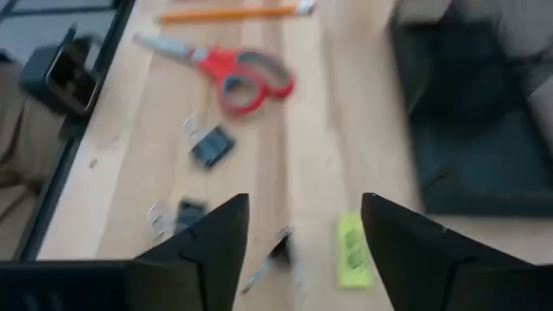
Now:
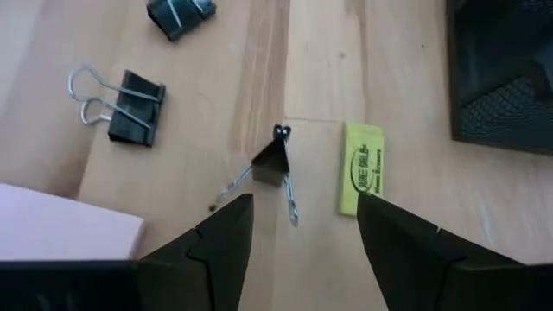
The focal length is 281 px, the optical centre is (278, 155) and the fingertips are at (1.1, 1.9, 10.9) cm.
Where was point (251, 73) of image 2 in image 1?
[264, 185]
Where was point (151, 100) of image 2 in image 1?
[197, 216]
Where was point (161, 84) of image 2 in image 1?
[202, 201]
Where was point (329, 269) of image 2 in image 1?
out of view
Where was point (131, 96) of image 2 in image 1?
[185, 215]
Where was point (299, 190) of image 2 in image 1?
[305, 272]
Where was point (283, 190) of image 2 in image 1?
[292, 275]
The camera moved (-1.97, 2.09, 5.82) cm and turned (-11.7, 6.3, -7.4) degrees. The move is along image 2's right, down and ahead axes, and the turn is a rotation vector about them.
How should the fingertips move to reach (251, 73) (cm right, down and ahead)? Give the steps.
In image 1: (264, 185)
Lens distortion: small
With the camera's turn undone = (264, 185) rotated by (11.7, -6.3, 7.4) degrees = (233, 123)
Disparity in y = 123 - 73 = 50 px
Pixels from centre = 123 - 155 = -32 px
Depth = (focal length * move down - pixels from centre * move ahead) / disparity = (281 * 2.09 - (-32) * 5.82) / 50 = (587.29 - (-186.24)) / 50 = 773.53 / 50 = 15.5 cm
Right of the camera = (x - centre x) * depth / focal length = (251 - 278) * 15.5 / 281 = -1.5 cm
Down from the camera = (y - centre y) * depth / focal length = (73 - 155) * 15.5 / 281 = -4.5 cm
Offset = (right, down, depth) - fingertips = (-1.5, -4.5, 15.5) - (1.1, 1.9, 10.9) = (-2.6, -6.4, 4.6) cm
Would the fingertips close on that exact spot? no
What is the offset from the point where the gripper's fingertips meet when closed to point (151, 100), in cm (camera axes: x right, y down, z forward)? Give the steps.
In image 1: (197, 216)
Lens distortion: small
With the camera's turn undone = (197, 216) rotated by (11.7, -6.3, 7.4) degrees = (161, 146)
Disparity in y = 146 - 100 = 46 px
Pixels from centre = 146 - 155 = -9 px
Depth = (focal length * move down - pixels from centre * move ahead) / disparity = (281 * 2.09 - (-9) * 5.82) / 46 = (587.29 - (-52.38)) / 46 = 639.67 / 46 = 13.9 cm
Right of the camera = (x - centre x) * depth / focal length = (151 - 278) * 13.9 / 281 = -6.3 cm
Down from the camera = (y - centre y) * depth / focal length = (100 - 155) * 13.9 / 281 = -2.7 cm
Offset = (right, down, depth) - fingertips = (-6.3, -2.7, 13.9) - (1.1, 1.9, 10.9) = (-7.4, -4.6, 3.0) cm
Would the fingertips close on that exact spot? no
